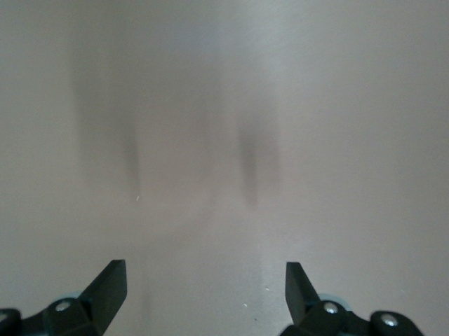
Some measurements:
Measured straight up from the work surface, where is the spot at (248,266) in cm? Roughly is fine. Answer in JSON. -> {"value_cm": 0}
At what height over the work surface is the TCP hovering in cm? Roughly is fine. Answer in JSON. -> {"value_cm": 6}
